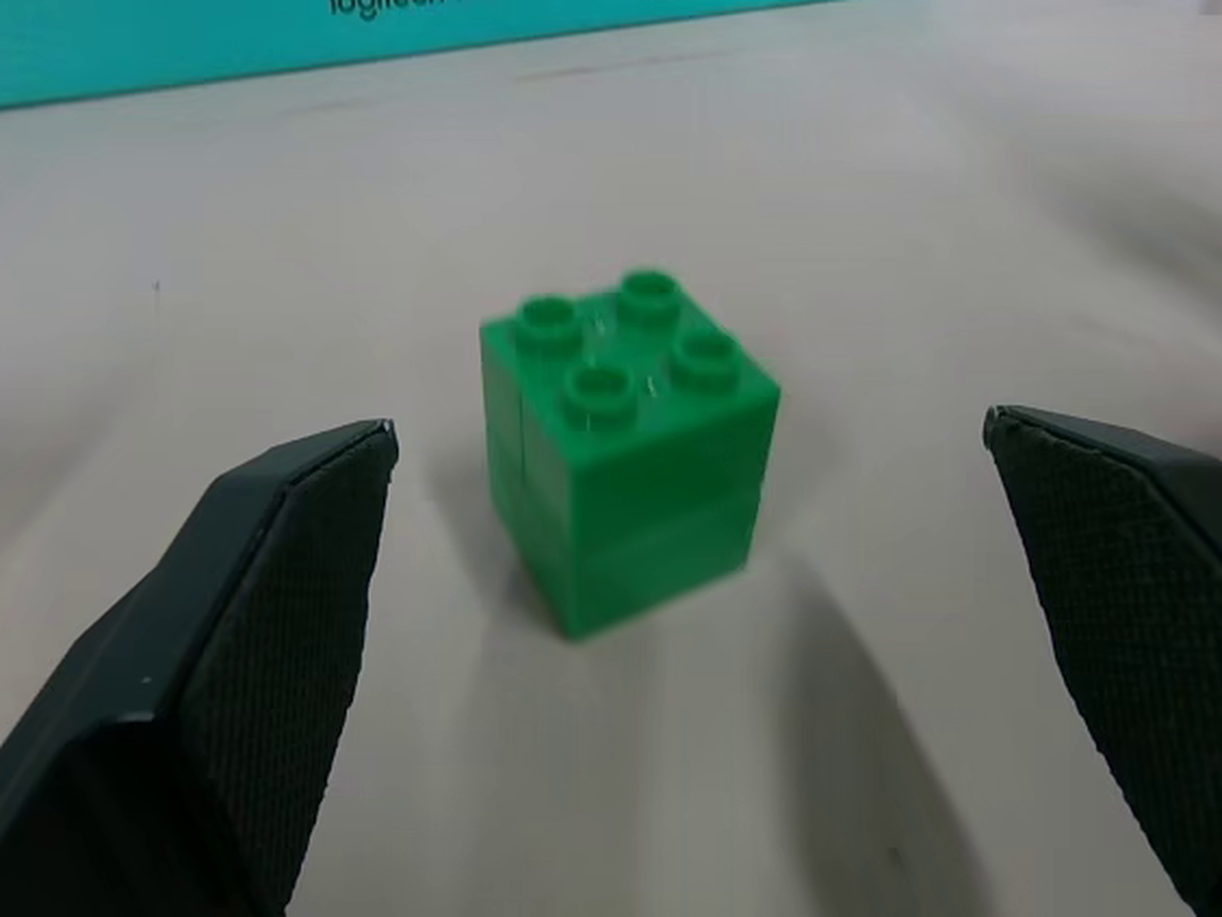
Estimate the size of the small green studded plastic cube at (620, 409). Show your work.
Actual span ≈ 4.5 cm
Opposite edges: (569, 297), (699, 583)
Apparent span = √((699 - 569)² + (583 - 297)²) = 314 px
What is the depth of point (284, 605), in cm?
7.0
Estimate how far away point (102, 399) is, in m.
0.150
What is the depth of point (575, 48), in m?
0.308
